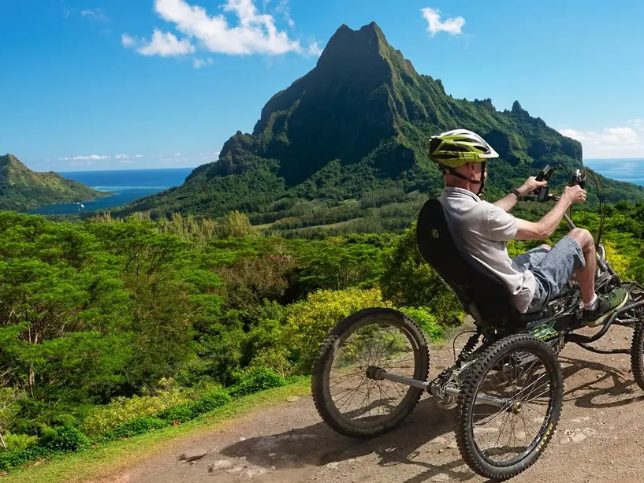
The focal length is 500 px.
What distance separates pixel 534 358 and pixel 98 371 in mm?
22007

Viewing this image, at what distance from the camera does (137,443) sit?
199 inches

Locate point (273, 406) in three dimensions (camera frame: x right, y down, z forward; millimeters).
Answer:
(-531, 1819, 5543)

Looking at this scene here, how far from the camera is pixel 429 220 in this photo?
357 cm

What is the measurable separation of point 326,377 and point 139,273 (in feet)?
107

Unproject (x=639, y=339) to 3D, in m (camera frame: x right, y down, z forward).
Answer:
(3.02, 0.93, 4.53)

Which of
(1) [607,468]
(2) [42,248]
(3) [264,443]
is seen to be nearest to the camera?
(1) [607,468]

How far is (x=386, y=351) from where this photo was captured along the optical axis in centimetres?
426

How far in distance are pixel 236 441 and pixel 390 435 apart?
4.68 ft

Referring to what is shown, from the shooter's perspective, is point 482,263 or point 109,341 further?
point 109,341

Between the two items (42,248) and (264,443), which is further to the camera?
(42,248)

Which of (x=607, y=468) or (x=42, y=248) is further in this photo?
(x=42, y=248)

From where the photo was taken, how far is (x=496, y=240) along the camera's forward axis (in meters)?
3.47

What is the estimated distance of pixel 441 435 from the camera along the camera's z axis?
4.17 m

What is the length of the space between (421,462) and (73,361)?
19004 mm

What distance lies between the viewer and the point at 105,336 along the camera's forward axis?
71.7 feet

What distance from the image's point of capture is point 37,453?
544cm

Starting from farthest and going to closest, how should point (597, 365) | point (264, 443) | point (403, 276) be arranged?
point (403, 276) > point (597, 365) > point (264, 443)

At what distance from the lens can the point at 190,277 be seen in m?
33.7

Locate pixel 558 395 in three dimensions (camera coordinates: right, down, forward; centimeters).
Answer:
(185, 120, 376)

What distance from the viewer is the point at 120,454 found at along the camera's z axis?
477 cm

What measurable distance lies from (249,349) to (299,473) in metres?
23.3

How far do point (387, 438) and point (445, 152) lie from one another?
2437 millimetres
